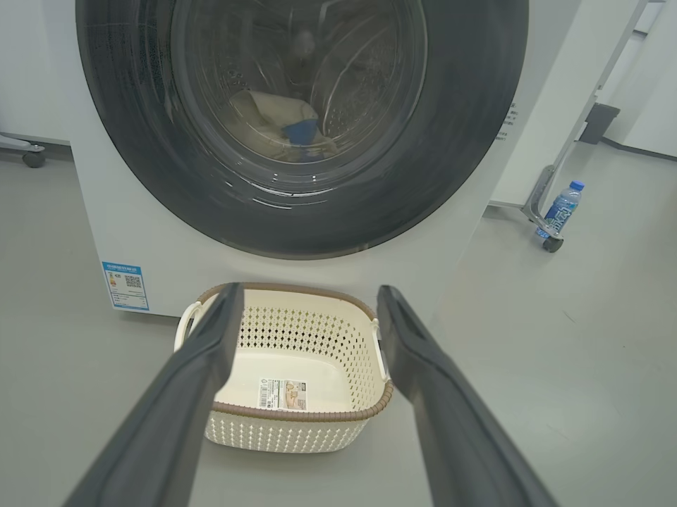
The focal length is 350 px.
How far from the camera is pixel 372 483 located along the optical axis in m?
0.490

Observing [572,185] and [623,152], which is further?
[623,152]

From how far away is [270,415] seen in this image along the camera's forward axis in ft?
1.273

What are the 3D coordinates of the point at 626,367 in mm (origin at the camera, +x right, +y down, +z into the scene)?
(637, 254, 794)

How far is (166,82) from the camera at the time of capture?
386 mm

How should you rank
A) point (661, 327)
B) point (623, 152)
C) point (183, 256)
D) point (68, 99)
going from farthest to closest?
1. point (623, 152)
2. point (661, 327)
3. point (183, 256)
4. point (68, 99)

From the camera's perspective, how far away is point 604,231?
1.417 meters

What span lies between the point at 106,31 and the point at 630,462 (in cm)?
98.1

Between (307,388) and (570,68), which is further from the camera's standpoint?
(570,68)

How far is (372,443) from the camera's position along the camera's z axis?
535 millimetres

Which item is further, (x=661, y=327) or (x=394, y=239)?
(x=661, y=327)

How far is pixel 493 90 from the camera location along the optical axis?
376mm

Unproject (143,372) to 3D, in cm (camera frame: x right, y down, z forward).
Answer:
(-32.7, 20.1, 55.0)

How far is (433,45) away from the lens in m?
0.375

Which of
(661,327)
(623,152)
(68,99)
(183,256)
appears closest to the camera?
(68,99)

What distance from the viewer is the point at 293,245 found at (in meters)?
0.483

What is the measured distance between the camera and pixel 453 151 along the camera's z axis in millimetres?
418

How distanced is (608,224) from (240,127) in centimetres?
158.3

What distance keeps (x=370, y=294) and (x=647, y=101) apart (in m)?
3.409

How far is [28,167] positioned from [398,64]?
125.3 cm

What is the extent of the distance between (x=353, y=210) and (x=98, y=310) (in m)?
0.549

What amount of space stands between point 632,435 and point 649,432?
47 mm

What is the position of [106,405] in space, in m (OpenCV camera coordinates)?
(-0.354, 0.235, 0.493)
